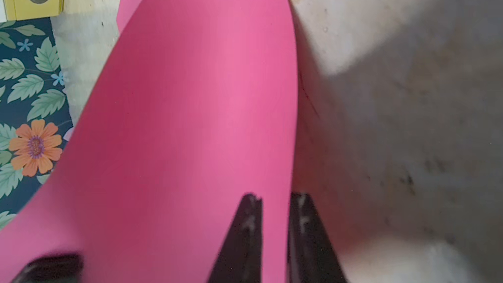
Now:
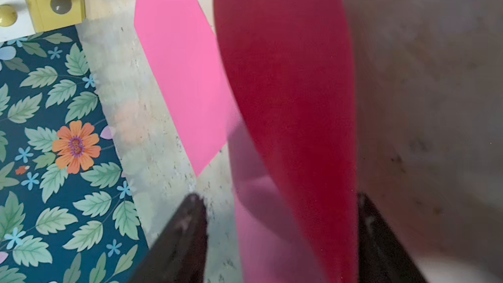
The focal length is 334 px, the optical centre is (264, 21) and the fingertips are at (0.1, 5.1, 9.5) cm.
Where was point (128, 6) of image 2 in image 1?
[112, 0]
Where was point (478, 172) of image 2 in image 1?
out of view
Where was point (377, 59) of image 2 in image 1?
[395, 68]
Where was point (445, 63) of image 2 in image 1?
[478, 73]
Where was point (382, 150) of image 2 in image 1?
[391, 170]
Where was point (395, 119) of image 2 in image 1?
[411, 134]
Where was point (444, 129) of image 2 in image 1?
[469, 148]
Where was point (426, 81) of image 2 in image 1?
[452, 93]
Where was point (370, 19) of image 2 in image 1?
[392, 22]
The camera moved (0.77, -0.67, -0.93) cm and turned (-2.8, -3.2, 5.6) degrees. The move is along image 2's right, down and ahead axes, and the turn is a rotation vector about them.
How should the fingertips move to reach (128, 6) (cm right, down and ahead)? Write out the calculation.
Match in image 1: (112, 0)
Lens distortion: small
Corrected for the turn = (112, 0) rotated by (2.8, 3.2, -5.6) degrees = (131, -2)
Shift in y = -2 - 6 = -8 px, too small to triangulate
Depth ≈ 32.1 cm
Right of the camera = (x - centre x) * depth / focal length = (128 - 264) * 32.1 / 334 = -13.1 cm
Down from the camera = (y - centre y) * depth / focal length = (6 - 21) * 32.1 / 334 = -1.4 cm
Offset = (right, down, depth) - fingertips = (-13.1, -1.4, 32.1) - (0.1, 5.1, 9.5) = (-13.2, -6.5, 22.6) cm
Would the fingertips close on that exact spot? no
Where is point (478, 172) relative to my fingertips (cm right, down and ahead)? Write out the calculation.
Match in image 1: out of view, so can't triangulate
Depth ≈ 7.8 cm
Right of the camera ≈ 5.0 cm
Down from the camera ≈ 3.3 cm
Offset = (right, down, depth) - fingertips = (5.0, 3.3, 7.8) - (0.1, 5.1, 9.5) = (4.9, -1.8, -1.7) cm
Would the fingertips close on that exact spot? no
